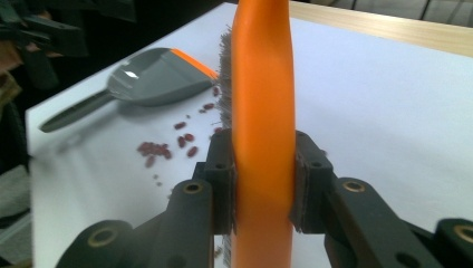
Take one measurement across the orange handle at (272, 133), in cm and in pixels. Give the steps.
Real size ≈ 2.1 cm
Edge pixels: (232, 133), (295, 133)
Apparent size = 295 − 232 = 63 px
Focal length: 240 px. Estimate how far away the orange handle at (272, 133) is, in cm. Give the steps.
Distance from the camera = focal length × real size / apparent size = 240 × 2.1 / 63 = 8.0 cm
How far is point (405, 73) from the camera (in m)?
0.285
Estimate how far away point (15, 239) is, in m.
1.080
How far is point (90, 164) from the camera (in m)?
0.317
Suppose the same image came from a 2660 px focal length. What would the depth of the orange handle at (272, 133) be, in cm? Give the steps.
Distance from the camera = focal length × real size / apparent size = 2660 × 2.1 / 63 = 88.7 cm
